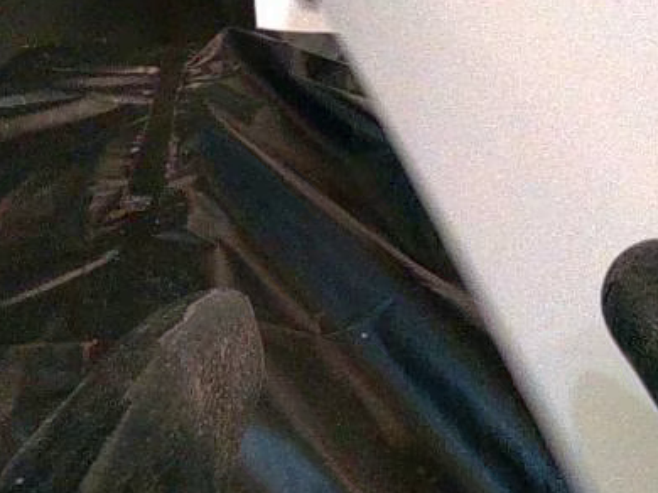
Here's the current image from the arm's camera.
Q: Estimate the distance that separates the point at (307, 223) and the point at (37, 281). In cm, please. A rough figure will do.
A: 12 cm
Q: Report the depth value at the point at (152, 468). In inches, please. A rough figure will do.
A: 3 in
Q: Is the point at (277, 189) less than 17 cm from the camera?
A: no
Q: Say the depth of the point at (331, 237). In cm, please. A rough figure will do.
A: 32 cm
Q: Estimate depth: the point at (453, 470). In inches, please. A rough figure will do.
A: 9 in
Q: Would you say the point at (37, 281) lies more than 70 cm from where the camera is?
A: no
